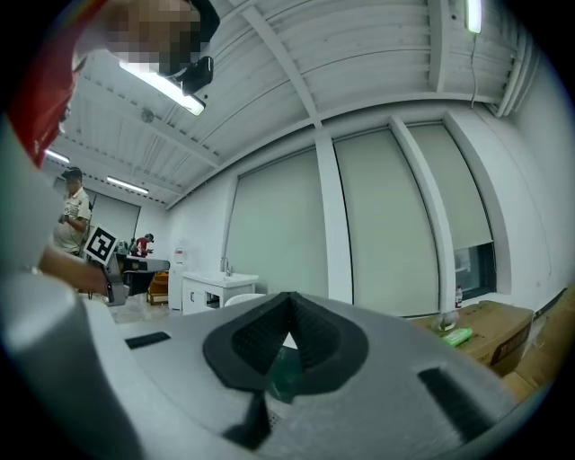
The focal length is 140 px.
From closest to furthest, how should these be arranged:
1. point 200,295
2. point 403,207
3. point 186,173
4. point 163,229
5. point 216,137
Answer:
point 403,207
point 200,295
point 216,137
point 186,173
point 163,229

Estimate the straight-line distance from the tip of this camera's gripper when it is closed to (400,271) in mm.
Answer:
1258

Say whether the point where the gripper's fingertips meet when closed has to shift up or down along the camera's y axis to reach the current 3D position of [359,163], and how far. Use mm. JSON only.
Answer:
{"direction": "up", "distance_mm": 770}

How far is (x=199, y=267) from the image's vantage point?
2214 mm

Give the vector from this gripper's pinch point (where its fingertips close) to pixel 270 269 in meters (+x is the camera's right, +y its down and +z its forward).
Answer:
(-0.207, 0.455, 1.521)

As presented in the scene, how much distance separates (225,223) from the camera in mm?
2071

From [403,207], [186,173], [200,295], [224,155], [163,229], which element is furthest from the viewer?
[163,229]

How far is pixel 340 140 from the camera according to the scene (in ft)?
4.923

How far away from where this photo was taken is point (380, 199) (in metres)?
1.134

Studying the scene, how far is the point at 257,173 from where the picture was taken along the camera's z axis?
7.093 ft

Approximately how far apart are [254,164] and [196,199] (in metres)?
1.883

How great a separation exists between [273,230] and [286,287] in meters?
0.721

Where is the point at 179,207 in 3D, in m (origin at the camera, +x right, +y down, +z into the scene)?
(-3.415, -0.625, 3.572)

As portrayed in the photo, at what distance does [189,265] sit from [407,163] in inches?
146.73

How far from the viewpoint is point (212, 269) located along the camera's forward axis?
78.25 inches

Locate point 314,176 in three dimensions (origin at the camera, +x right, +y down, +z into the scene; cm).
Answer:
(32.1, -64.1, 161.7)

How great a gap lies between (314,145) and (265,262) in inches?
68.14

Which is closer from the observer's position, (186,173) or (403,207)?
(403,207)

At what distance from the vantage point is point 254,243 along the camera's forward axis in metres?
1.839

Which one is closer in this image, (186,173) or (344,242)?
(344,242)

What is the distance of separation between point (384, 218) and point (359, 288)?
0.658 metres

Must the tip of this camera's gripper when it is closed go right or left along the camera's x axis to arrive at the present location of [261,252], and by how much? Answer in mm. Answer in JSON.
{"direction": "left", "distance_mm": 339}

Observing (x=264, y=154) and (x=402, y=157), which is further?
(x=264, y=154)

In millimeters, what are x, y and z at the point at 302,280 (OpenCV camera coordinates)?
(152, 572, 1407)

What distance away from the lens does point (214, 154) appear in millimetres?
2199

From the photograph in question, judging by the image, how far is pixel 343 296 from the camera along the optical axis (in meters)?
1.057

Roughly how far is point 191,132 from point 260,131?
1162mm
